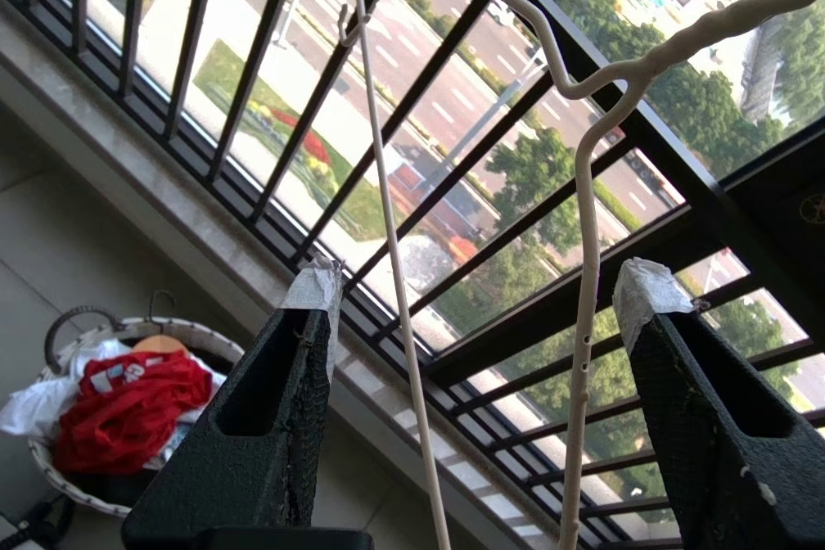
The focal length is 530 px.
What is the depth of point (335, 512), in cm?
114.2
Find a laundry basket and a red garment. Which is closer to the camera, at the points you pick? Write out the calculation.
Laundry basket: at (211, 346), depth ≈ 92.2 cm
Red garment: at (117, 426), depth ≈ 78.6 cm
Depths: 78.6 < 92.2
Answer: red garment
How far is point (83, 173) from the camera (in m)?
1.125
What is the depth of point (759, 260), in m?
0.602
